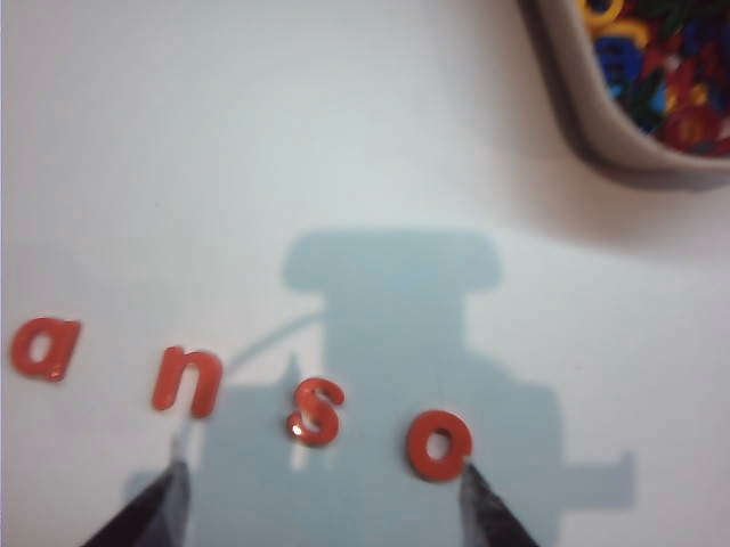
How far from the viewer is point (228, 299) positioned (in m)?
0.211

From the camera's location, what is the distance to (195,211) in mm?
218

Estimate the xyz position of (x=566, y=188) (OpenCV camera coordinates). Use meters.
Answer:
(0.085, -0.036, 0.227)

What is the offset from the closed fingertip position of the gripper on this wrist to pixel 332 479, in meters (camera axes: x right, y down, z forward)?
(-0.006, 0.042, 0.103)

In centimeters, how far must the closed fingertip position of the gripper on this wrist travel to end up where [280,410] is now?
11.2

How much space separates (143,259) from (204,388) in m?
0.059

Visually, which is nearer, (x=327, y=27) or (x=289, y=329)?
(x=289, y=329)

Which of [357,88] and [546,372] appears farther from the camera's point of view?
[357,88]

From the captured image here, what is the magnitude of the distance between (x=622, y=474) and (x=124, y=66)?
269 millimetres

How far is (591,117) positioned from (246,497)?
19.8cm

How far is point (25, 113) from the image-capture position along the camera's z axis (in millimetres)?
224

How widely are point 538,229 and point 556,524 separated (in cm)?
11.7

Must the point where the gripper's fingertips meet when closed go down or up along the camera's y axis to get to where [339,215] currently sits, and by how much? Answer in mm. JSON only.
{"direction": "up", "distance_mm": 61}

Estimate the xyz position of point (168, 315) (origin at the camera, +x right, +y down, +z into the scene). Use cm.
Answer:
(-8.2, 1.7, 20.9)

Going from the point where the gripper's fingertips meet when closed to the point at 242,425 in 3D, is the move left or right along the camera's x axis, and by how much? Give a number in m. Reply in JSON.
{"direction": "left", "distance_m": 0.041}

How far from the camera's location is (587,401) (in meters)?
0.208

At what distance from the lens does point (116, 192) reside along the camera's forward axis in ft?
0.718

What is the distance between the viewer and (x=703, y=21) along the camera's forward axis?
0.228 m

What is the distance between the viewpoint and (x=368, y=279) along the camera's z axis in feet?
0.706

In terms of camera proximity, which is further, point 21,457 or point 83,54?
point 83,54

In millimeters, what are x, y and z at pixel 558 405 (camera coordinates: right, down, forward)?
(74, 53, 208)

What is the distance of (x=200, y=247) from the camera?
0.215m

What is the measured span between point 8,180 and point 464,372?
20.5cm

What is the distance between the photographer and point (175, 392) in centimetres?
20.1

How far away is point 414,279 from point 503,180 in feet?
0.195
